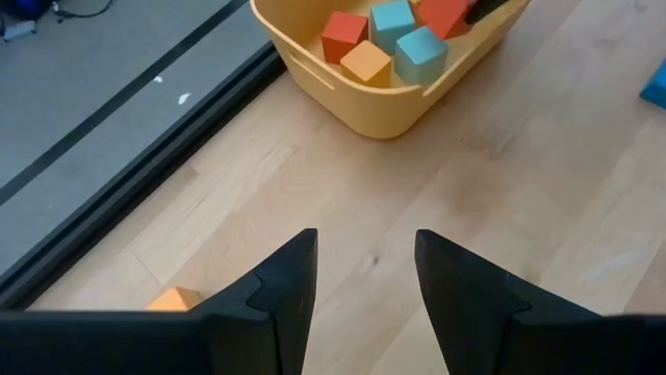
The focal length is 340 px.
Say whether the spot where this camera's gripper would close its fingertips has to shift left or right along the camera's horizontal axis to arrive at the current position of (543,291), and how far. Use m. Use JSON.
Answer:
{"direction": "right", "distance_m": 0.031}

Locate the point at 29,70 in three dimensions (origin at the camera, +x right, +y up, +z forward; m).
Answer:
(-1.471, 0.581, 1.606)

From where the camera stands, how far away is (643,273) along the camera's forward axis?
0.693ft

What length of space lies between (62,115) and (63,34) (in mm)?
517

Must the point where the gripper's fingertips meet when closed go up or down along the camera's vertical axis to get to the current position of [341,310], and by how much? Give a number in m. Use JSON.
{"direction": "down", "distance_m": 0.060}

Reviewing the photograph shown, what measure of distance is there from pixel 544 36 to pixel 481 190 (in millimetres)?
158

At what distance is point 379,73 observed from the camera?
25.2 centimetres

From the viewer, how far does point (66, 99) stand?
1.509 metres

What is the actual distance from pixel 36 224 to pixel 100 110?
20.35 inches

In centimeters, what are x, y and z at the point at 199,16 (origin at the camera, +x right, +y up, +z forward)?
(-66.2, 84.8, 162.3)

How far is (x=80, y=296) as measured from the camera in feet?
0.798

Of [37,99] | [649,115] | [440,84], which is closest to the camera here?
[440,84]

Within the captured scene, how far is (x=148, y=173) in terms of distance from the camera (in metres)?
0.257

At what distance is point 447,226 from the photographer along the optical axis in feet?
0.771

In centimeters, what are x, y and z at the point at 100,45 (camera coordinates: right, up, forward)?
(-114.3, 70.8, 162.0)

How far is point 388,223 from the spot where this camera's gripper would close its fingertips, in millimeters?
134

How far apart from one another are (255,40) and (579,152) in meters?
1.517

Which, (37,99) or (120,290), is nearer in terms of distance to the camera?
(120,290)

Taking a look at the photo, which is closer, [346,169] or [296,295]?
[296,295]

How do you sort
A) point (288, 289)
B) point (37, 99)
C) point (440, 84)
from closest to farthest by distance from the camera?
point (288, 289)
point (440, 84)
point (37, 99)

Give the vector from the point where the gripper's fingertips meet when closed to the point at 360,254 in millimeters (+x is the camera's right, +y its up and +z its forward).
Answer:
(7, -25, 124)

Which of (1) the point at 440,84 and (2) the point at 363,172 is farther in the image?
(2) the point at 363,172

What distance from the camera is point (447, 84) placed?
0.791 ft

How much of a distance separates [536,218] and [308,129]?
18.0 cm

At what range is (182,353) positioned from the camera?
0.115 ft

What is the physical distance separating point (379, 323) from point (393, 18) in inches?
9.03

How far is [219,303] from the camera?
0.202ft
